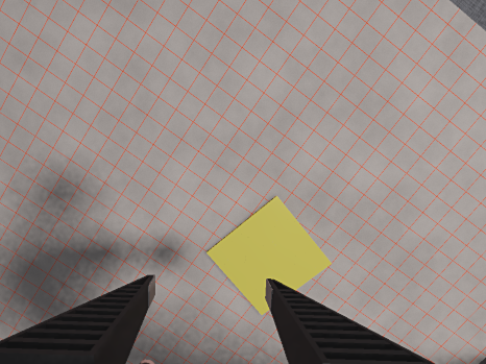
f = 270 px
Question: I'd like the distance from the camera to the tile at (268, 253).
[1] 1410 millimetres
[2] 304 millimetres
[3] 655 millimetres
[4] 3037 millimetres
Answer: 2

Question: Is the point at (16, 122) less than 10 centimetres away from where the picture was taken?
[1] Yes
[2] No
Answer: 2

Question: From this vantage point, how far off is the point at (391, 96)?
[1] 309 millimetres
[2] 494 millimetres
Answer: 1

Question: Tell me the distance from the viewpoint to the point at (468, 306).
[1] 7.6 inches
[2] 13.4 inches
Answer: 2

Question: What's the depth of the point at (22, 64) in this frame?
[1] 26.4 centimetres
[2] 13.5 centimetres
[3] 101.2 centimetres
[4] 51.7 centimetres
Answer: 1

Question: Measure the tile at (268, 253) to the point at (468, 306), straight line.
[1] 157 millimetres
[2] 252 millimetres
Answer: 2

